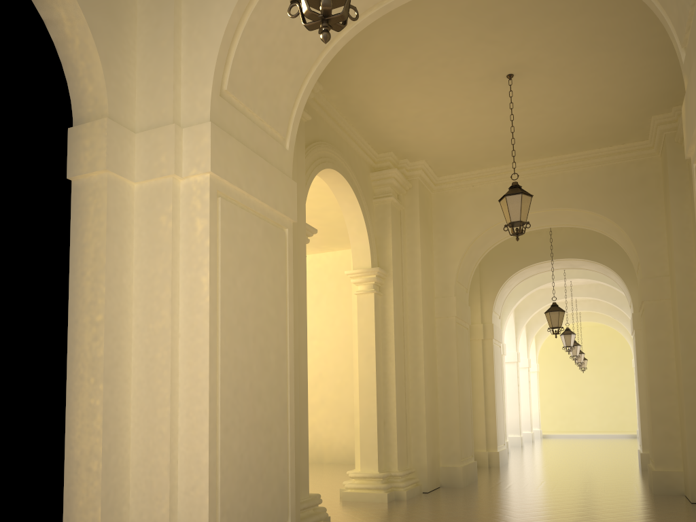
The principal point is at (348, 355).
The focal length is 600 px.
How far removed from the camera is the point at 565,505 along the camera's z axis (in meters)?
9.82

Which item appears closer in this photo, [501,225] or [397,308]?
[397,308]

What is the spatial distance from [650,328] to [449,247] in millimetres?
4264

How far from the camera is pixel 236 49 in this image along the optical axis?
5114 mm

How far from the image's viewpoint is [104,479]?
15.1 feet

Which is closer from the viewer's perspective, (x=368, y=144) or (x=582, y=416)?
(x=368, y=144)

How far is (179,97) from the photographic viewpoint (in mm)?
5053

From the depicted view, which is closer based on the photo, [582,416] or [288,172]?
[288,172]

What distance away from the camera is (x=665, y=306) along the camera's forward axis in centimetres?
1106

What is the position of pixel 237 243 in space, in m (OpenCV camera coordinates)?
(-0.97, -0.98, 5.20)

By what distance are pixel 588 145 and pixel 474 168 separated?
7.28ft

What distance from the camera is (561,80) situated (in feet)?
29.9

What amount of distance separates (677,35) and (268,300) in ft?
13.1

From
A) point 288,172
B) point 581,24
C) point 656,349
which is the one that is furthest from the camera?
point 656,349

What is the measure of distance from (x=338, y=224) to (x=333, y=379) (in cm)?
494

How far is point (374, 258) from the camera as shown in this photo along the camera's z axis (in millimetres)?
11346

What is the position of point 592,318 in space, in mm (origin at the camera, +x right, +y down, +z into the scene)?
(12866, -1976, 31342)

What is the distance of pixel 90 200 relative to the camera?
4.85 meters

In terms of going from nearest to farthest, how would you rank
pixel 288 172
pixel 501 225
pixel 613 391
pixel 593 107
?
pixel 288 172 < pixel 593 107 < pixel 501 225 < pixel 613 391

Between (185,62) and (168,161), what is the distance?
930 millimetres

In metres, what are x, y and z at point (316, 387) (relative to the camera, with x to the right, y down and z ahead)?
(-1.00, 0.99, 18.85)

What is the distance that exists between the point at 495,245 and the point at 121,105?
10240 mm

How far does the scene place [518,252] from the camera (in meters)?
16.7
